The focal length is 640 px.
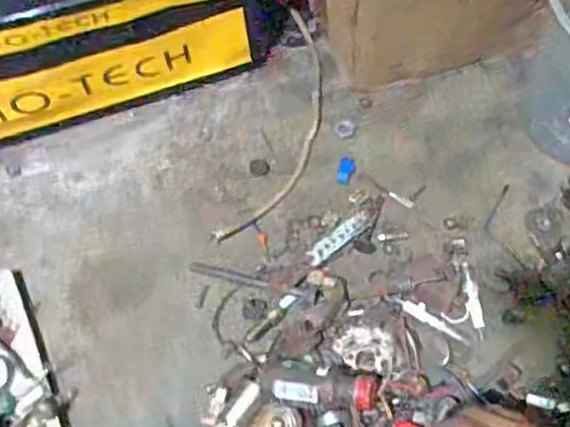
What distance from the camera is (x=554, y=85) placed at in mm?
691

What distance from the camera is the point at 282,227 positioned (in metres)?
0.65

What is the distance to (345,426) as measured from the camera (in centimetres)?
52.6

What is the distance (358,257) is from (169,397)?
0.710 feet

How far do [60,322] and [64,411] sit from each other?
3.37 inches

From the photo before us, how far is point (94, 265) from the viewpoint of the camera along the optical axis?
64.8 centimetres

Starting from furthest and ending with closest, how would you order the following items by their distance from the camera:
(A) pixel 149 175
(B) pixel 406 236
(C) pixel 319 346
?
(A) pixel 149 175 → (B) pixel 406 236 → (C) pixel 319 346

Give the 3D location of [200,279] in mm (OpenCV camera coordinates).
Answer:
(-82, 64, 632)

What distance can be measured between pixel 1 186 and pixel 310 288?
1.123 feet

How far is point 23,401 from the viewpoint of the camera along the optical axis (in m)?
0.56

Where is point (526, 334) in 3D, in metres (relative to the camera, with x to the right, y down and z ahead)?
(0.222, 0.112, 0.570)

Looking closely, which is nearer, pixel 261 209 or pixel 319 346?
pixel 319 346

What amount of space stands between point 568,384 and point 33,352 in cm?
47.4

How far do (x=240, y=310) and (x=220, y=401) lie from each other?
8.9cm

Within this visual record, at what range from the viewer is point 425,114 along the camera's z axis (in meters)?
0.71

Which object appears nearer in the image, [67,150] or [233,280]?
[233,280]

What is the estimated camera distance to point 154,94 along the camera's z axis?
2.411 ft

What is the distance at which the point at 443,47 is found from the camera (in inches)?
27.96

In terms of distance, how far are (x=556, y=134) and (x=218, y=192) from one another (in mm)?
369

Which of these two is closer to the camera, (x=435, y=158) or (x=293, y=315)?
(x=293, y=315)

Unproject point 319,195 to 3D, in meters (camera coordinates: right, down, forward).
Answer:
(0.036, -0.018, 0.664)

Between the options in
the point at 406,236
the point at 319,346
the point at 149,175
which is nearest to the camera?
the point at 319,346

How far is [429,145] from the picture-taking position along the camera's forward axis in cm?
69.6
